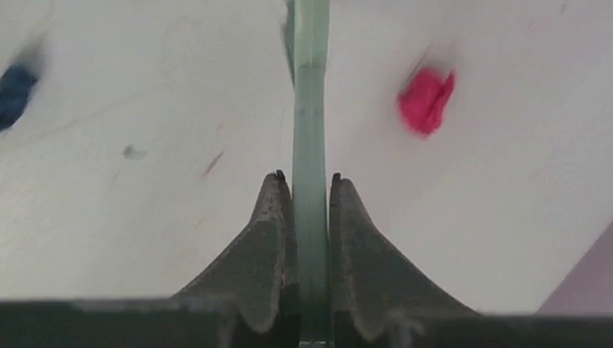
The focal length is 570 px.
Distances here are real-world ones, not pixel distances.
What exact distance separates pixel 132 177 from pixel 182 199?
0.033m

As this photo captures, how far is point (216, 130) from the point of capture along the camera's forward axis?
0.336m

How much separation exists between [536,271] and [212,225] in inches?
10.80

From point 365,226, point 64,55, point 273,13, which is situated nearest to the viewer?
point 365,226

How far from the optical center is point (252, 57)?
1.056ft

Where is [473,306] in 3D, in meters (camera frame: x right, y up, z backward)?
(0.135, -0.106, -0.471)

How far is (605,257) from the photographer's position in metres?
0.482

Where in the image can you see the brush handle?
[313, 1]

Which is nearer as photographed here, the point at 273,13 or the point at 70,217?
the point at 273,13

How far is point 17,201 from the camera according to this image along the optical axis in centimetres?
32.1

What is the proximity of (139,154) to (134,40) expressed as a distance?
6.6 cm

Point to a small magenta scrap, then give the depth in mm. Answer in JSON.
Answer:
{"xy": [426, 100], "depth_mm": 347}

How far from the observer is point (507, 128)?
397 mm

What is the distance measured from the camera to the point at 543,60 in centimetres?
38.0

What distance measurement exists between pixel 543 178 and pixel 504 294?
0.345ft

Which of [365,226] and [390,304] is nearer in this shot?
[390,304]

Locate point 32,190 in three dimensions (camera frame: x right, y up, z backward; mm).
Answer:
(-151, -9, -321)

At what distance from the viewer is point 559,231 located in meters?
0.460

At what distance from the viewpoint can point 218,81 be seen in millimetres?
322
